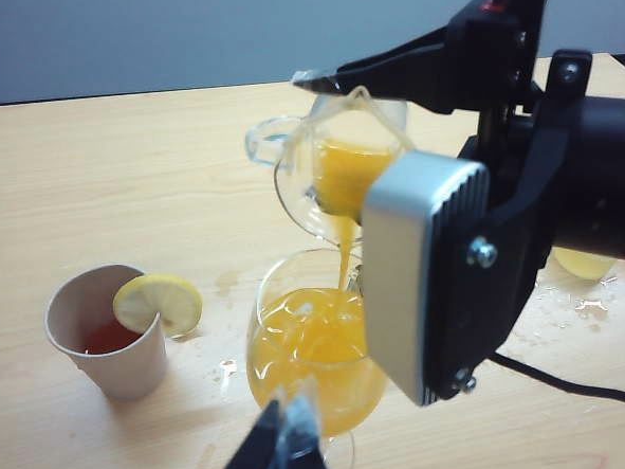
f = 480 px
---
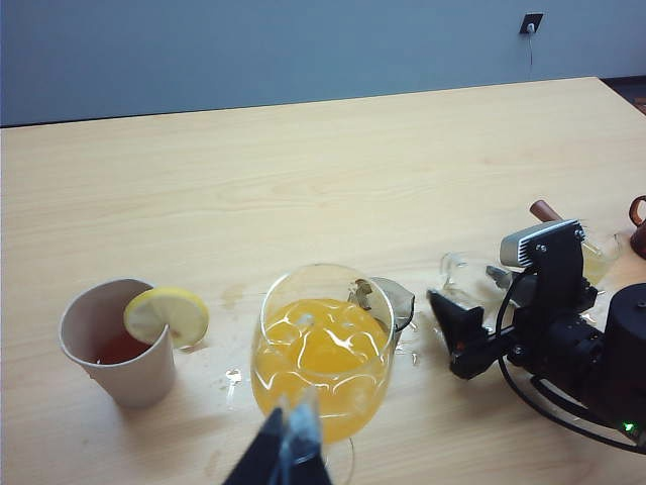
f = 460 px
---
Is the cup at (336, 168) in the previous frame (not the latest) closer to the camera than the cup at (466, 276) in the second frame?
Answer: yes
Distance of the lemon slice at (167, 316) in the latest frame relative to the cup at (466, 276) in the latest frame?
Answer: around 320 millimeters
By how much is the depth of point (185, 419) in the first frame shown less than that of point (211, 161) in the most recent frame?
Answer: 223 millimeters
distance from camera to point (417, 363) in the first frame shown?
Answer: around 132 millimeters
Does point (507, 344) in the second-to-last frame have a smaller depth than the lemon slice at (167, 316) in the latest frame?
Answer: no
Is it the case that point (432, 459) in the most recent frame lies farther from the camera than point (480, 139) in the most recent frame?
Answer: no
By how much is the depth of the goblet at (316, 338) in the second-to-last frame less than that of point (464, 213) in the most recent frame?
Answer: 334 millimeters
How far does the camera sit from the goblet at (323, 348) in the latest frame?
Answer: around 241 millimeters
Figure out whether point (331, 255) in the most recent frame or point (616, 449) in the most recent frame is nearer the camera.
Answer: point (616, 449) in the most recent frame
